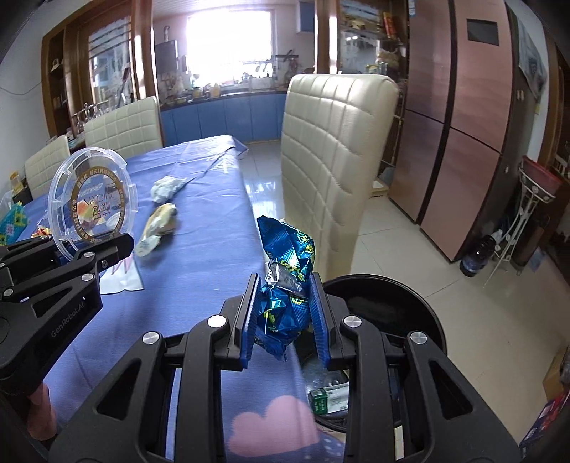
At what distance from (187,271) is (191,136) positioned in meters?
3.19

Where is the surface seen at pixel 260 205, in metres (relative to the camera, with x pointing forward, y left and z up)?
(1.794, 0.196, 0.193)

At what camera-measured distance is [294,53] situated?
107.60 inches

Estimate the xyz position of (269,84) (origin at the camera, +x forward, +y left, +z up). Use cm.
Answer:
(296.1, 22.7, 229.8)

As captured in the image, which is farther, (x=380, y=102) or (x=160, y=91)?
(x=160, y=91)

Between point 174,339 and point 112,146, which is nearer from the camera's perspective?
point 174,339

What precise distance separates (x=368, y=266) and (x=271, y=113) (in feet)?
8.71

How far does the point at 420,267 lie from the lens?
1.16 m

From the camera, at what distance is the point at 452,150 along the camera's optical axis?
967 millimetres

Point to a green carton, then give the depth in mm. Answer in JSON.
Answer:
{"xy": [326, 399], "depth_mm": 313}

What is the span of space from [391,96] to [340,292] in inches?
11.53

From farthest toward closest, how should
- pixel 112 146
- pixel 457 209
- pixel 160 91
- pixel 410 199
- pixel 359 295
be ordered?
1. pixel 160 91
2. pixel 410 199
3. pixel 457 209
4. pixel 112 146
5. pixel 359 295

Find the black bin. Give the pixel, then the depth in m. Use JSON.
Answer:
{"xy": [388, 306], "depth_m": 0.307}

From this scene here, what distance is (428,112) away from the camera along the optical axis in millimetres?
1053

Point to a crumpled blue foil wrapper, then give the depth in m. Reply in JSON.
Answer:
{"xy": [287, 281], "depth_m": 0.116}

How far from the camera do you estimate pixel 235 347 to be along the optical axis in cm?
6.8

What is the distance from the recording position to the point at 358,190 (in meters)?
0.33

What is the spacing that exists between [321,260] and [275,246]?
0.37 m

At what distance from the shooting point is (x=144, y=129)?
27.07 inches

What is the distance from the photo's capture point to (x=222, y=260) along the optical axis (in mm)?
239
